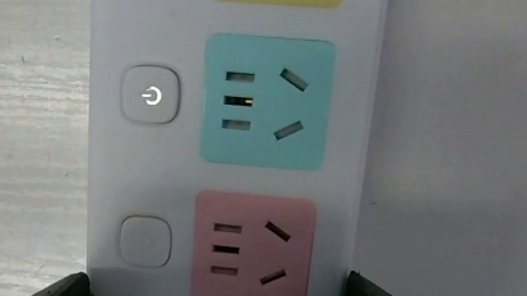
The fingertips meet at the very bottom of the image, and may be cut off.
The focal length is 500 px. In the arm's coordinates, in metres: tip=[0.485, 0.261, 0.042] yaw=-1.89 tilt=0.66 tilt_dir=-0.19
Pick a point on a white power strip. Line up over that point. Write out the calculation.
White power strip: at (236, 175)
Where the gripper would land: (215, 286)
Offset right in the picture ≈ 0.007 m
Offset up in the picture ≈ 0.035 m
Picture right, in the arm's axes = (cos(yaw), sin(yaw)) = (cos(-1.89), sin(-1.89)) = (-0.314, -0.949)
Picture up, in the arm's axes = (-sin(yaw), cos(yaw)) = (0.949, -0.314)
Move = offset right × picture right + offset up × picture up = 0.007 × (-0.314, -0.949) + 0.035 × (0.949, -0.314) = (0.031, -0.018) m
New position = tip + move = (0.485, 0.261) + (0.031, -0.018) = (0.516, 0.243) m
Length of the move = √(0.031² + (-0.018)²) = 0.036 m
Already lined up (within 0.02 m)? 0.036 ≥ 0.02, so no
